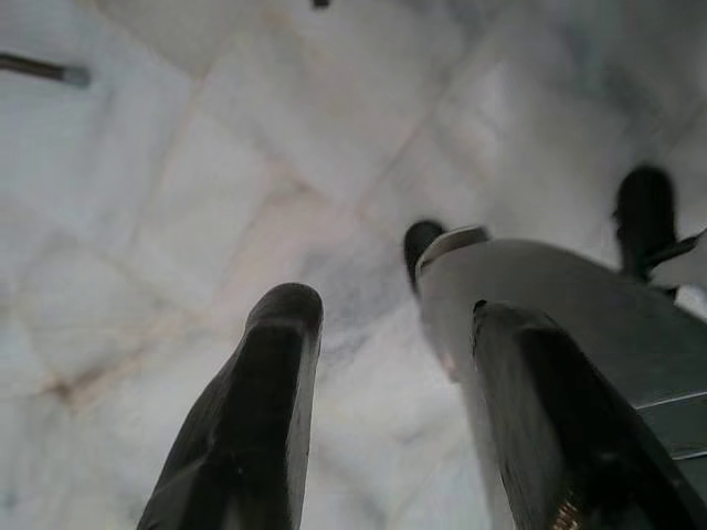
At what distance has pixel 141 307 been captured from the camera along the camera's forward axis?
66.9 cm

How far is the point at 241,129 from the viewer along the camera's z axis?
618 millimetres

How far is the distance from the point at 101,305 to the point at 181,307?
0.416 ft

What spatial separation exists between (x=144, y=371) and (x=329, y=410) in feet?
0.954

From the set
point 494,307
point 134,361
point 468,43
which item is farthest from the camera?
point 134,361

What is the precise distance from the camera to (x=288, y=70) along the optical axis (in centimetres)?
60.2

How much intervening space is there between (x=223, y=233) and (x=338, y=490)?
0.430 metres

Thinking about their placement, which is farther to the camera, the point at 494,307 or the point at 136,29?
the point at 136,29

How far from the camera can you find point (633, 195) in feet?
1.935

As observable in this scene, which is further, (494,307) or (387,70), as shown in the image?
(387,70)

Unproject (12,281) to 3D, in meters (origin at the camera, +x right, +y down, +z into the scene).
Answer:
(-0.525, 0.027, 0.682)

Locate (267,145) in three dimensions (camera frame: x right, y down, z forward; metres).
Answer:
(-0.122, -0.164, 0.620)

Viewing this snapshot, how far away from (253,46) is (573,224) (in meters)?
0.499

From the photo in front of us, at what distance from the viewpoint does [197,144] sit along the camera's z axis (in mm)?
625

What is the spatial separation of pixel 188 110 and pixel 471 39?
394 mm

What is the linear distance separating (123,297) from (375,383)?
397 mm

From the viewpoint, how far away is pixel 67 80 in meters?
0.603

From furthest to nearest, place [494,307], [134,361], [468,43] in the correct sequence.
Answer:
[134,361] > [468,43] > [494,307]

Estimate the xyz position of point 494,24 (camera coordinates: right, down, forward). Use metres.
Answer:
(0.181, -0.312, 0.582)

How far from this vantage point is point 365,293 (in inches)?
25.23

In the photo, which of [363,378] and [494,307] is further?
[363,378]

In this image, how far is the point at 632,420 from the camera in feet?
0.212

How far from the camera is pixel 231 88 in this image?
61.1 centimetres
